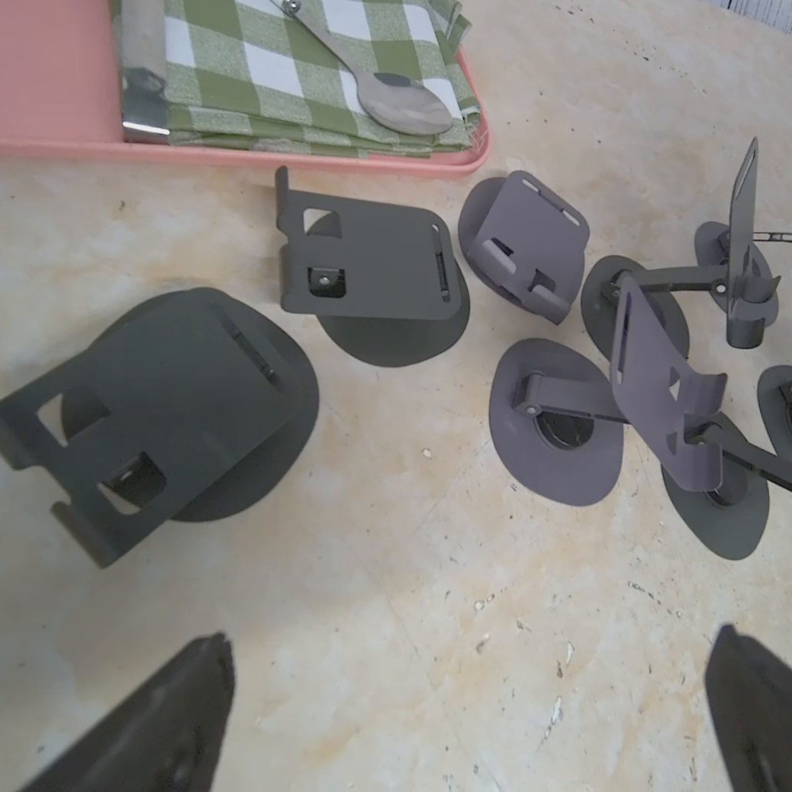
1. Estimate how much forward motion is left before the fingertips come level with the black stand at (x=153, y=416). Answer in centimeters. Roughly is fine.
The black stand at (x=153, y=416): 8 centimeters.
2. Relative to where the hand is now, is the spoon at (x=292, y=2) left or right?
Going by the photo, left.
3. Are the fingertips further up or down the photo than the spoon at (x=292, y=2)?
The fingertips are further down in the photo.
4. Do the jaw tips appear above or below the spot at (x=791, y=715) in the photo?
In the photo, the jaw tips are above the spot at (x=791, y=715).
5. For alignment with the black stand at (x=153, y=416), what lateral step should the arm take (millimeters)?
Just about 102 millimeters left.
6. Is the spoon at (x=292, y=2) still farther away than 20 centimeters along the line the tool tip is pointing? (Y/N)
Y
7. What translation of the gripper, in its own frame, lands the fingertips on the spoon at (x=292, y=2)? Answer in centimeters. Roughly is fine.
Go 8 centimeters left, 12 centimeters up and 24 centimeters forward.
